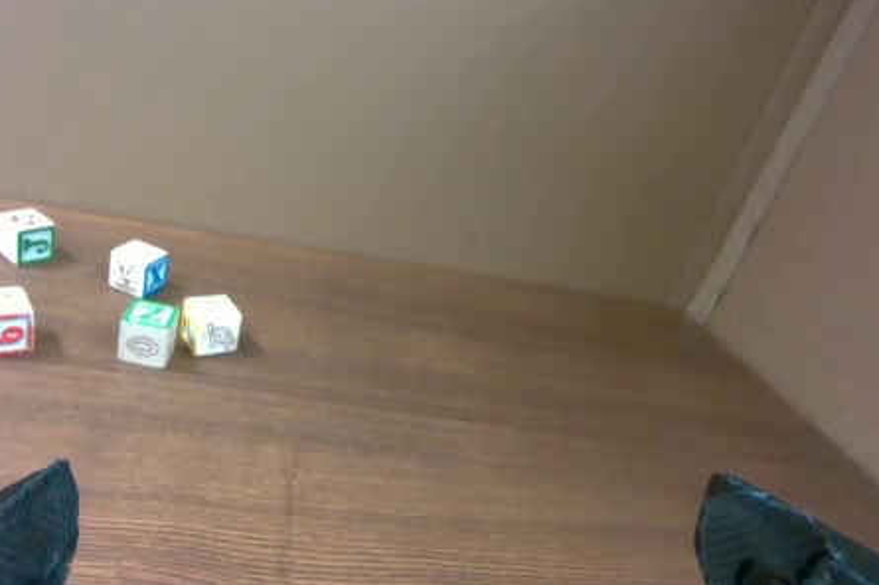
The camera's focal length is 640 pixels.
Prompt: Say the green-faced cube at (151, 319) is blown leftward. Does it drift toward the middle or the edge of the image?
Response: the edge

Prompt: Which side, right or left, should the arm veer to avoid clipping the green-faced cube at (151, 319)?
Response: right

